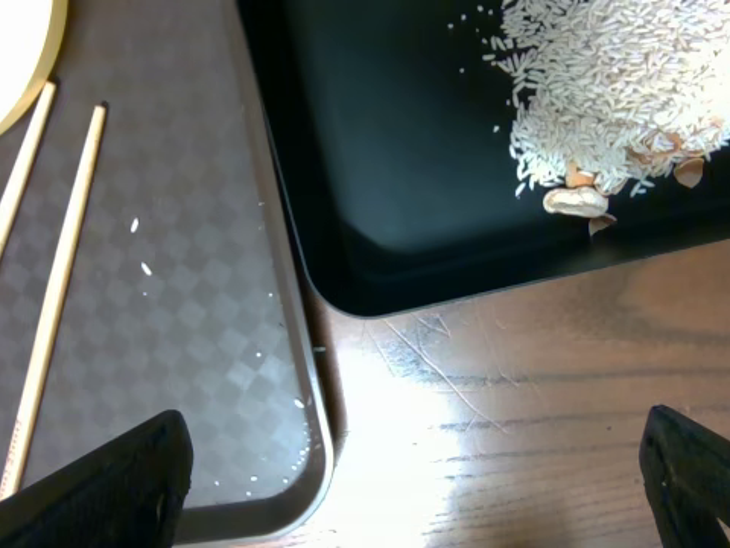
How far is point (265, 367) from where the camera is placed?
255 millimetres

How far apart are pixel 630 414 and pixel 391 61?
20.4 centimetres

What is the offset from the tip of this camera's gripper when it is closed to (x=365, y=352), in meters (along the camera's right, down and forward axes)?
(-0.007, 0.005, 0.154)

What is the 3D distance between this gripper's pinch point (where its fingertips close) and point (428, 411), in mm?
159

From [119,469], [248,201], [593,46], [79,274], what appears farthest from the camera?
[79,274]

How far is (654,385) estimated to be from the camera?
0.228 metres

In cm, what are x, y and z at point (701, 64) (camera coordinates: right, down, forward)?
(14.3, -8.9, 19.6)

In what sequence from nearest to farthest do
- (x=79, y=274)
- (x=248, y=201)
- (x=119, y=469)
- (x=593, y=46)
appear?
(x=119, y=469), (x=593, y=46), (x=248, y=201), (x=79, y=274)

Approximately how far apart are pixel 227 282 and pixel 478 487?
16.5cm

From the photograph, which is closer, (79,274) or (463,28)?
(463,28)

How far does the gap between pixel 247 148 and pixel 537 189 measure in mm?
138

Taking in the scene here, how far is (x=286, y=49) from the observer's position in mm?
228

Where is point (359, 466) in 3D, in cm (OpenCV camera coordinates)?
(-0.2, 10.0, 25.8)

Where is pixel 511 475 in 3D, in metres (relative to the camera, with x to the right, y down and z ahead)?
(0.075, 0.103, 0.246)

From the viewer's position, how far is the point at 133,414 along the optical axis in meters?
0.271

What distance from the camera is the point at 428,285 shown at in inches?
8.82

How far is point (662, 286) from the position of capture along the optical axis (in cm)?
22.1

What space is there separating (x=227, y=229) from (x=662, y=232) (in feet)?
0.667

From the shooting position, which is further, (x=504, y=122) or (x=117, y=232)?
(x=117, y=232)

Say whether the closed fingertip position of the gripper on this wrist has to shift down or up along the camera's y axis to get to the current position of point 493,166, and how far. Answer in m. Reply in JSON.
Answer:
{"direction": "up", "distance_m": 0.084}

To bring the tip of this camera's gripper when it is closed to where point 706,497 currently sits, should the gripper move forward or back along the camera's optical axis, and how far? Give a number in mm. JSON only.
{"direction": "back", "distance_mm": 26}

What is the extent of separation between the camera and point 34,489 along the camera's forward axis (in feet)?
0.230

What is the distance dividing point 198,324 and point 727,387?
0.262m

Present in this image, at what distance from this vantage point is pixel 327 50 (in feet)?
0.748

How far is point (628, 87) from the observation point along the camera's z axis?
0.203 metres

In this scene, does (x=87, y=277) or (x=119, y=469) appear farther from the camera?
(x=87, y=277)

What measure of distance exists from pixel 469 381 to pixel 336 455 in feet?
0.261
